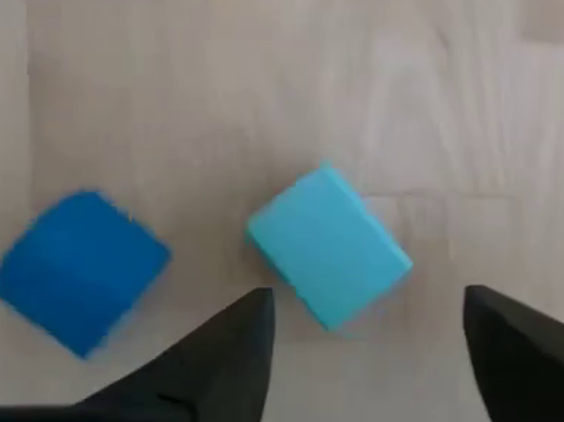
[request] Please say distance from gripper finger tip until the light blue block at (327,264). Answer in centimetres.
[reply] 2.1
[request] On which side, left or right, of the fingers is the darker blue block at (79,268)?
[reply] left
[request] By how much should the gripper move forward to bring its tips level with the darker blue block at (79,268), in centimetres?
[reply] 1.1
